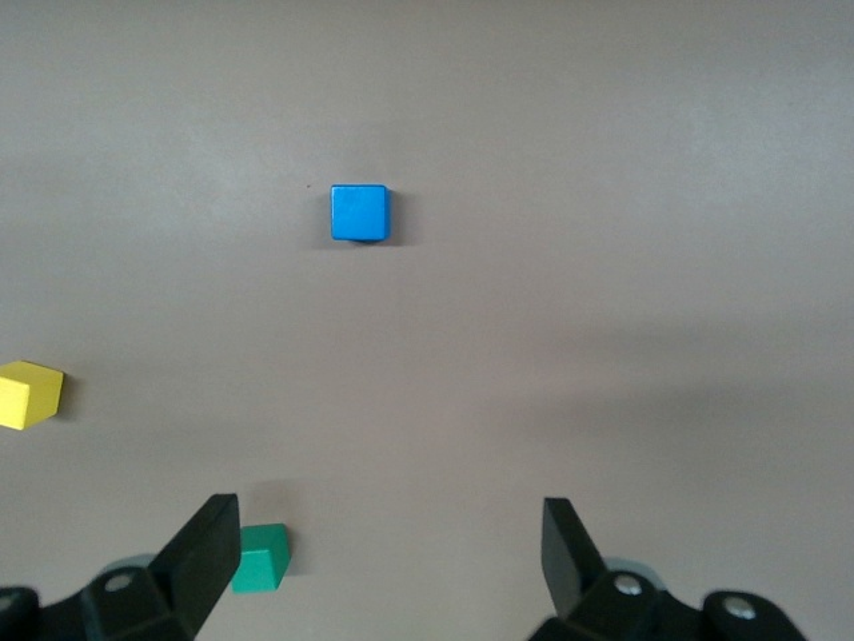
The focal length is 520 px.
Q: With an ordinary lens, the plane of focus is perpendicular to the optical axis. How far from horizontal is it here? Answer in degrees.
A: 10 deg
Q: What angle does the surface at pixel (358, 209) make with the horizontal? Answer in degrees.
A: 2 deg
